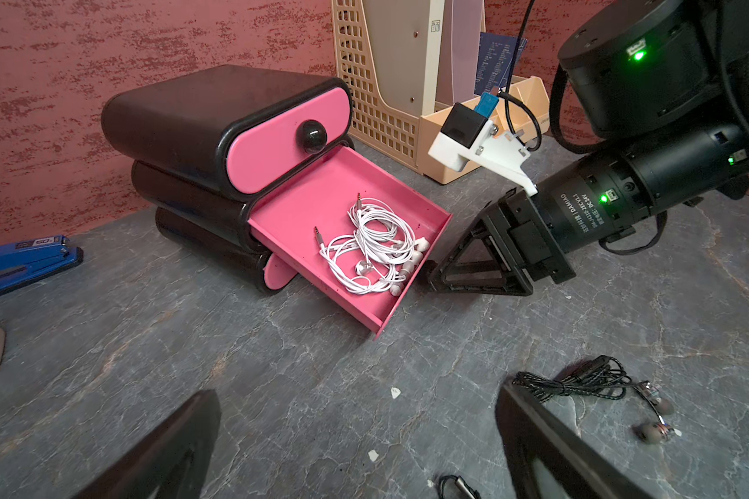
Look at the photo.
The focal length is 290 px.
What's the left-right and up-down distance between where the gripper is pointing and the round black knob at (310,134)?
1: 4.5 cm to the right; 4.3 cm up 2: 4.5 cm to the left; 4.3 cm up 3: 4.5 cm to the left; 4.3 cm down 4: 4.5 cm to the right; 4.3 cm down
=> 2
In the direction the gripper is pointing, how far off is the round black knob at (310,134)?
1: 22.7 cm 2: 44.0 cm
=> 1
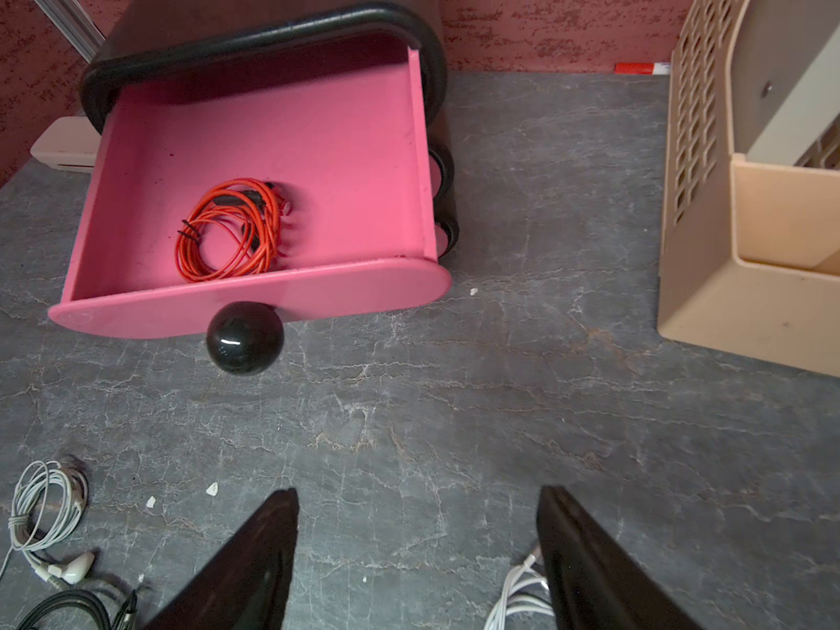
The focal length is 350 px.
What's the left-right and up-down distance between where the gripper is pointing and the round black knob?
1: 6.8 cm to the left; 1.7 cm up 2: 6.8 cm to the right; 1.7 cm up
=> 1
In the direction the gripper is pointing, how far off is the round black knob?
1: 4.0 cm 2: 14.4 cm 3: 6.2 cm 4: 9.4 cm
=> 3
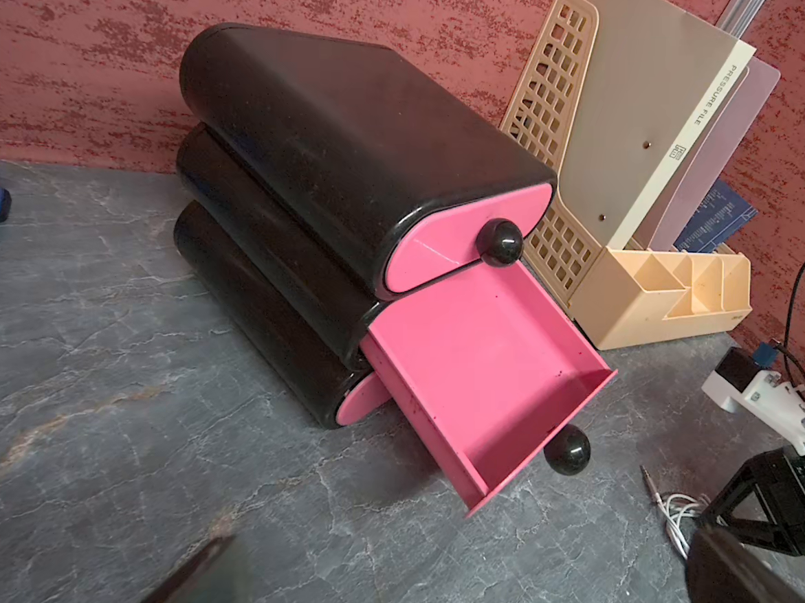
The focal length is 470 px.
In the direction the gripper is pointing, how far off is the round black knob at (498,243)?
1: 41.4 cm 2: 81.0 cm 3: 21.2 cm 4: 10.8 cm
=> 3
